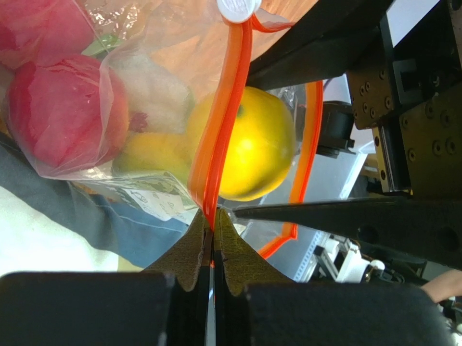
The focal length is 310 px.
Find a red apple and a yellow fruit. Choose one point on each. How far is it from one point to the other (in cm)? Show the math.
Red apple: pixel (68, 123), depth ~ 17.1 cm
Yellow fruit: pixel (262, 141), depth ~ 16.3 cm
Difference in the image plane ~ 10.6 cm
Depth difference = 17.1 - 16.3 = 0.8 cm
Total distance = sqrt(difference in the image plane**2 + depth difference**2) = sqrt(10.6**2 + 0.8**2) = 10.6 cm
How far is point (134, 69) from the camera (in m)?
0.180
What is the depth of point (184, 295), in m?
0.042
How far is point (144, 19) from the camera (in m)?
0.178
